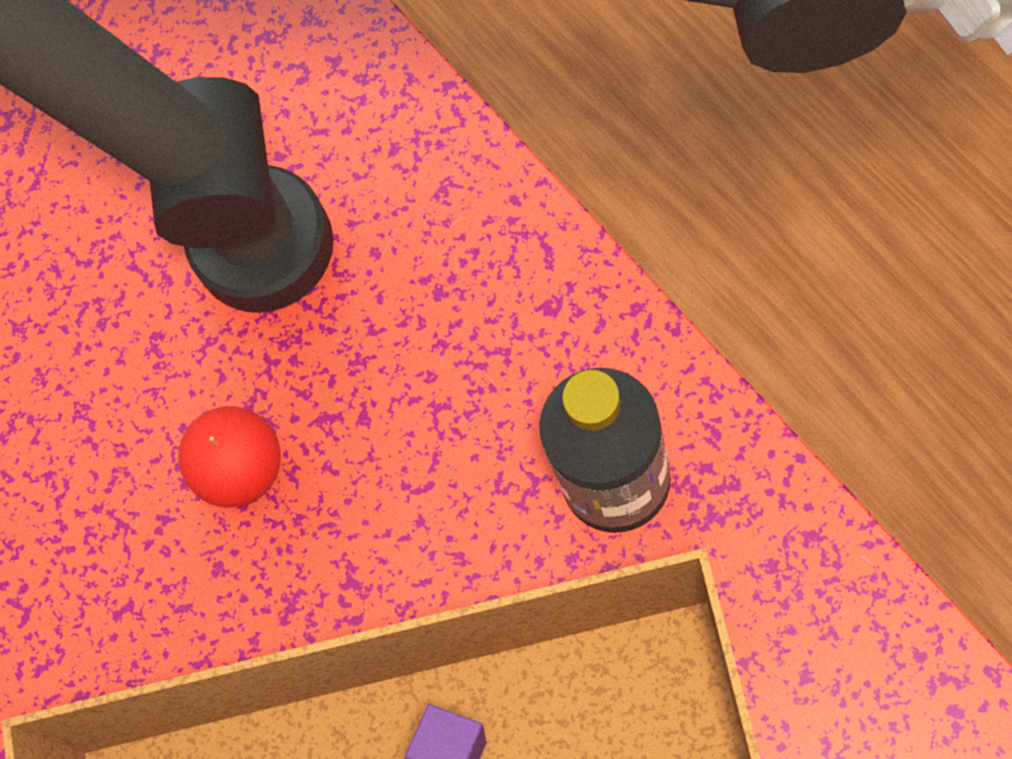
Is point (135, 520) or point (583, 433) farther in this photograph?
point (135, 520)

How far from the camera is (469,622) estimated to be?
100.6cm

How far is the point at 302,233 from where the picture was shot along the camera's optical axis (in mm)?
1171

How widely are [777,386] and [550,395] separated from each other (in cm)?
85.3

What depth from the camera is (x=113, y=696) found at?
1.001 metres

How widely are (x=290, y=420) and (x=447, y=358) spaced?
109 millimetres

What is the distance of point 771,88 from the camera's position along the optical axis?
6.386ft

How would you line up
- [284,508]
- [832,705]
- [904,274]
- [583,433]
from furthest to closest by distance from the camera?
[904,274] → [284,508] → [832,705] → [583,433]

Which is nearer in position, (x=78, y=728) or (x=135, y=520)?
(x=78, y=728)

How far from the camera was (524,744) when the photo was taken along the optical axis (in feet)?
3.536

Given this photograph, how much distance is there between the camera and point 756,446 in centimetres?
112.0

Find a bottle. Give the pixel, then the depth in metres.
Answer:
(606,449), 0.992 metres

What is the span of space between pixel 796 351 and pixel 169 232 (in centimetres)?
91.8

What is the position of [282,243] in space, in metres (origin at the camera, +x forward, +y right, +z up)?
(1.163, -0.143, 0.087)

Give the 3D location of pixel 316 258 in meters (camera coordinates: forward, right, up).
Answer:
(1.172, -0.122, 0.078)

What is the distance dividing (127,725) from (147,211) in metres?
0.358

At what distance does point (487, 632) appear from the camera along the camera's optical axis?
3.415 ft

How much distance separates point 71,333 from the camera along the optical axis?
1.210m
